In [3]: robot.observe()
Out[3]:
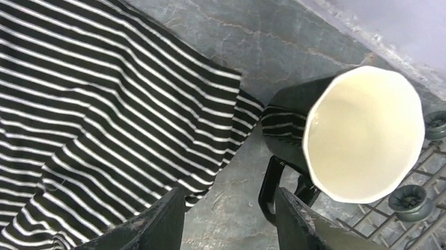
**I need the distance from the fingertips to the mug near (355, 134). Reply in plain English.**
I'd put it at 126 millimeters.

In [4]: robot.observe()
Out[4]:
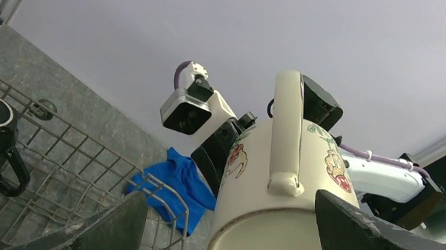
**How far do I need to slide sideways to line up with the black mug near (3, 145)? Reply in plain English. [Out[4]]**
Estimate: 259 millimeters to the left.

